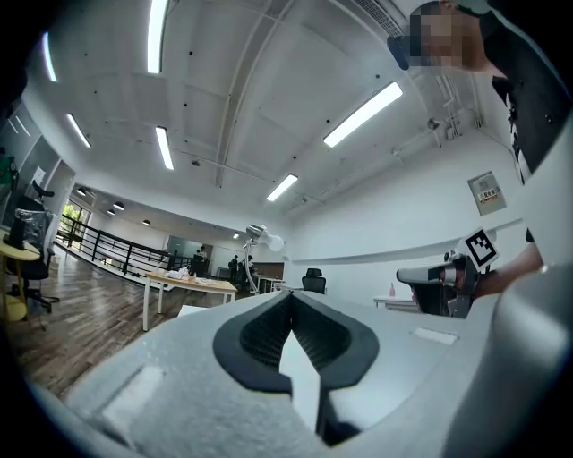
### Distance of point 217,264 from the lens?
From the viewpoint of this photo, point 217,264 is 474 centimeters away.

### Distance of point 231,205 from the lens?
From the viewpoint of this photo, point 231,205 is 415 centimeters away.

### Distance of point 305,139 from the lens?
From the viewpoint of this photo, point 305,139 is 233 centimeters away.

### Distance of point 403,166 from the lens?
From the viewpoint of this photo, point 403,166 is 198 centimeters away.

